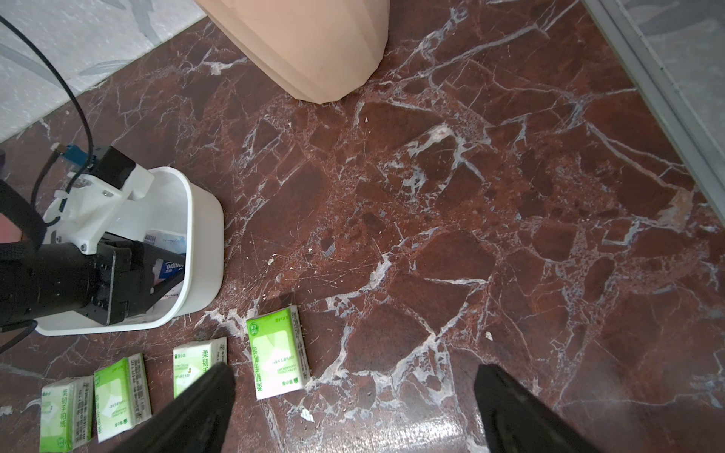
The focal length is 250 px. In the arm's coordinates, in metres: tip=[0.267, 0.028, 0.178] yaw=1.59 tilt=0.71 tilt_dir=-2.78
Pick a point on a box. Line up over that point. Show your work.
Box: at (275, 331)
Spot straight below the gripper: (402, 316)
Gap right in the image ~ -0.124 m
Gap up in the image ~ -0.015 m
Image right, in the arm's axes = (cos(yaw), sin(yaw)) = (cos(1.59), sin(1.59)) = (-0.019, 1.000)
Image up, in the arm's axes = (-sin(yaw), cos(yaw)) = (-1.000, -0.019)
Move = gap right * image right + gap up * image up = -0.124 * (-0.019, 1.000) + (-0.015) * (-1.000, -0.019) = (0.017, -0.124) m
Target = tip + move = (0.267, 0.028) + (0.017, -0.124) = (0.284, -0.096) m
Distance to move = sqrt(0.017**2 + (-0.124)**2) = 0.125 m
Lined up to begin with (within 0.02 m)? 0.125 >= 0.02, so no
